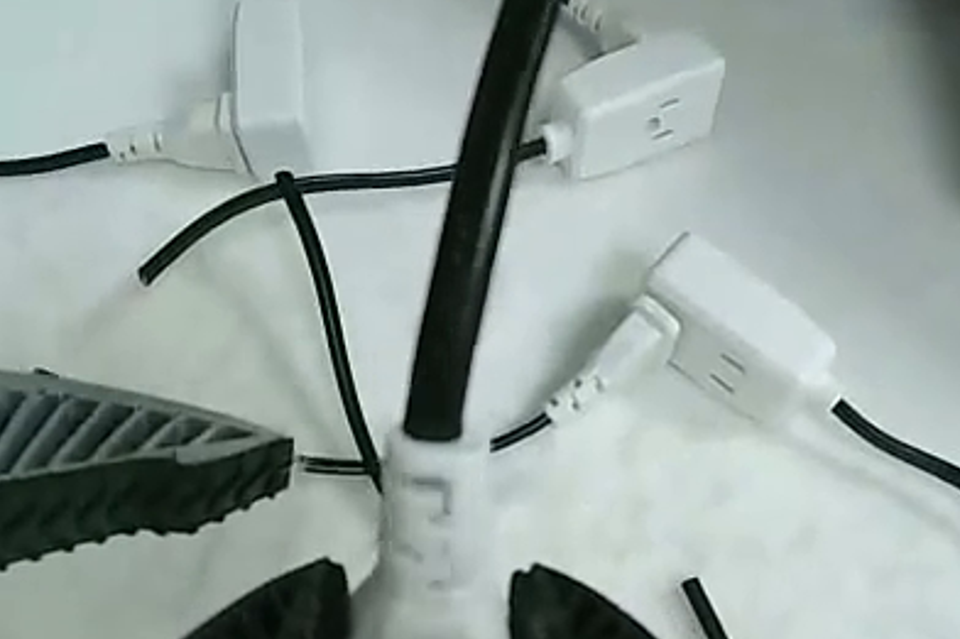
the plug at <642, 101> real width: 0.033 m
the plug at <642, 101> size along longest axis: 0.055 m
